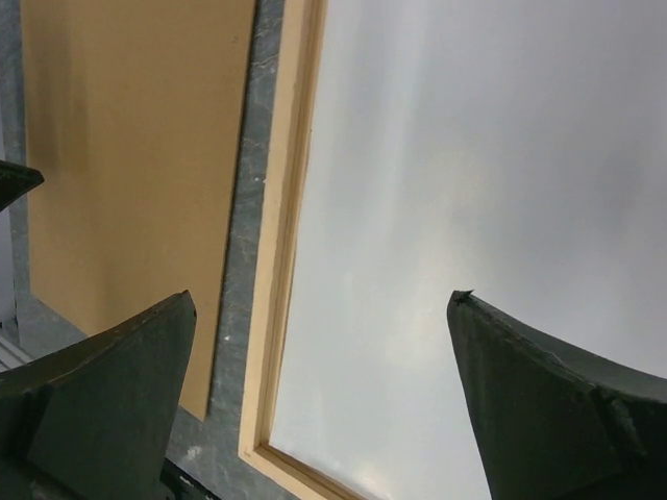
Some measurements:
Prompt: I want to know how far the spot at pixel [437, 248] is from the camera. Measure in centimetres. Round it. Just the number.
Response: 25

Prompt: Calculate the distance from the spot at pixel [148, 338] to the spot at pixel [437, 248]. Measure in centimetres. Round it. Just the number.
Response: 18

Prompt: In terms of distance from the camera, does the spot at pixel [159, 51] exceed the spot at pixel [148, 338]?
Response: Yes.

